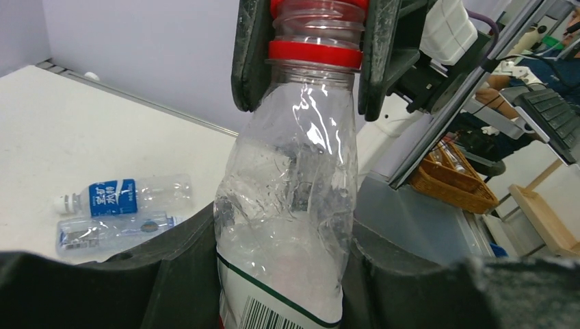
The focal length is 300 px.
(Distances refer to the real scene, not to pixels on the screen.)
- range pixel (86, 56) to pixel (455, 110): 0.978 metres
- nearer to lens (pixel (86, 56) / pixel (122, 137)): pixel (122, 137)
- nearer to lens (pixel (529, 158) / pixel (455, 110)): pixel (455, 110)
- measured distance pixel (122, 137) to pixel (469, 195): 0.978 metres
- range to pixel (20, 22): 0.682 metres
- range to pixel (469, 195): 0.907 metres
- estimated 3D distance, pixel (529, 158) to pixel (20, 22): 2.873 metres
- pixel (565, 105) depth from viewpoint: 0.623 metres
